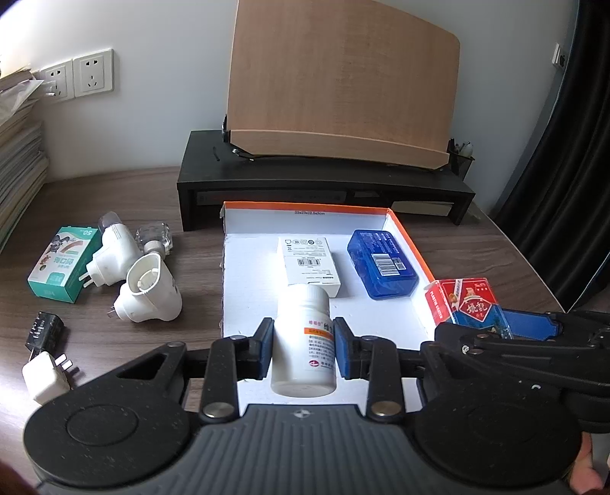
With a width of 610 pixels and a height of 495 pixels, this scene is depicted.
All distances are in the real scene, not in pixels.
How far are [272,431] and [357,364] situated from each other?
0.058 metres

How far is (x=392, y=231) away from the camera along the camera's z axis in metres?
0.381

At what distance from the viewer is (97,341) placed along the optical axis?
0.227 metres

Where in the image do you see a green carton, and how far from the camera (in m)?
[63, 267], 0.243 m

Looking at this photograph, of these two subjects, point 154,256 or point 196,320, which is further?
point 196,320

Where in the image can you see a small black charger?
[44,331]

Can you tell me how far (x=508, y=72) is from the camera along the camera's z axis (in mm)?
478

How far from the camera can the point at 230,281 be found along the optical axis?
315 millimetres

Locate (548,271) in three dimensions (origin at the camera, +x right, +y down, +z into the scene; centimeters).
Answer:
(78.1, 3.5, 65.6)

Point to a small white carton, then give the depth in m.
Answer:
(310, 263), 0.316 m

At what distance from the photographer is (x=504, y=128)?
0.608m

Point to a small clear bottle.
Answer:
(154, 239)

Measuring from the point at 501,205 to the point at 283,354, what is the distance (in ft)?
3.283

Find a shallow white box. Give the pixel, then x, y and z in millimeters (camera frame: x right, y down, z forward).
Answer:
(252, 289), at (-57, 33, 312)

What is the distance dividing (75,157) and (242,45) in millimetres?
405

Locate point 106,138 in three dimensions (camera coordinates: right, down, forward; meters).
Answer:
(-0.381, -0.236, 0.414)

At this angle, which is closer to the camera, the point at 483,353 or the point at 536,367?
the point at 536,367

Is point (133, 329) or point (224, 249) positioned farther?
point (224, 249)

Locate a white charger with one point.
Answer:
(46, 375)

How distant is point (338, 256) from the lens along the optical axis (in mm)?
371

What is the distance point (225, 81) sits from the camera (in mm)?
418

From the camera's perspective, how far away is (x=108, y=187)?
1.378 ft

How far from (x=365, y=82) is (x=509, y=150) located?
62.8cm
